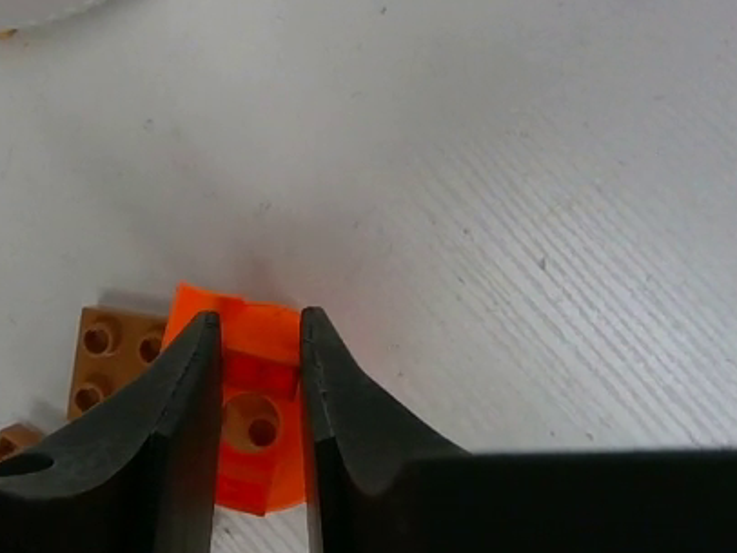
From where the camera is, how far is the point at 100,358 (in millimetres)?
189

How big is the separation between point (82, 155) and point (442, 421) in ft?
0.413

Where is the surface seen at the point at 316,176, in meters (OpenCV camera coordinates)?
(-0.014, -0.027, 0.196)

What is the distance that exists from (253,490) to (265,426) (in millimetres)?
14

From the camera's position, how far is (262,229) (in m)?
0.197

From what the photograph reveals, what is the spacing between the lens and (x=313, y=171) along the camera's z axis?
0.644 feet

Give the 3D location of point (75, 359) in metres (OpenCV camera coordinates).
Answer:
(-0.080, 0.023, 0.190)

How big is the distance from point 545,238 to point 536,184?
1.4 cm

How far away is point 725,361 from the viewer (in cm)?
19.0

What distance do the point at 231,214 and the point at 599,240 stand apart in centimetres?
9.8

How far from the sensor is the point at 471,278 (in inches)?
7.62

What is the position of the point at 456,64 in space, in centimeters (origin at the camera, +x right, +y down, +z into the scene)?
(2.3, -5.7, 19.4)

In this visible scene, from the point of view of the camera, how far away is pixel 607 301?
19.2cm

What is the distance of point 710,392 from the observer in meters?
0.190

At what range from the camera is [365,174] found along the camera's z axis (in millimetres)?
195

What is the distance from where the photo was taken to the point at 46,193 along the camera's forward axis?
0.658 feet

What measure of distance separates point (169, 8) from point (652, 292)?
15.3 cm

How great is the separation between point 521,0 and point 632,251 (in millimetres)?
72
